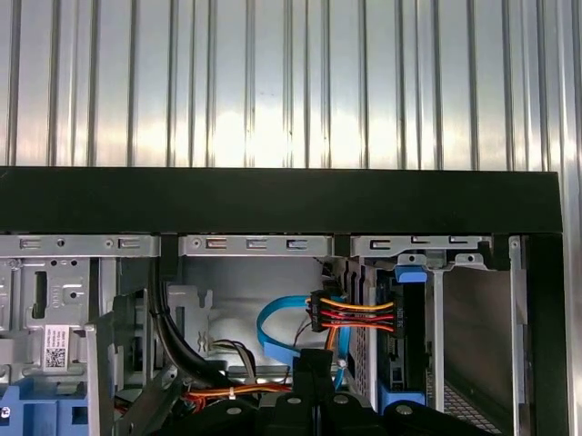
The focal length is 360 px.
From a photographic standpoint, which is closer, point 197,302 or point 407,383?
point 407,383

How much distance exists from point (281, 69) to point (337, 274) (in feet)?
0.724

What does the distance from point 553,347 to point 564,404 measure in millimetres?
31

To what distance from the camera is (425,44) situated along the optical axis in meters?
0.386

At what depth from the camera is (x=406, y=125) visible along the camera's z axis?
0.381m

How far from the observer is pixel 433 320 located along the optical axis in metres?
0.216

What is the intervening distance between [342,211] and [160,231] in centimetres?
9.8

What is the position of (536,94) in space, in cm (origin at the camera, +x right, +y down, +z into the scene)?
(26.7, -13.9, 38.8)

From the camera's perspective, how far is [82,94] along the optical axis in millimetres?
367

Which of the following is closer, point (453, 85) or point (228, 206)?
point (228, 206)

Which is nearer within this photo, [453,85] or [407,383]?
[407,383]

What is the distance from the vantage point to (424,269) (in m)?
0.212

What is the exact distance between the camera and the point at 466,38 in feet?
1.274

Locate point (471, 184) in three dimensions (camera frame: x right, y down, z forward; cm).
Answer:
(10.1, -2.1, 20.0)

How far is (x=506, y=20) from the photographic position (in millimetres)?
393

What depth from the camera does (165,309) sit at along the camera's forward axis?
0.225 metres

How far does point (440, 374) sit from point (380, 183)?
12.0 centimetres
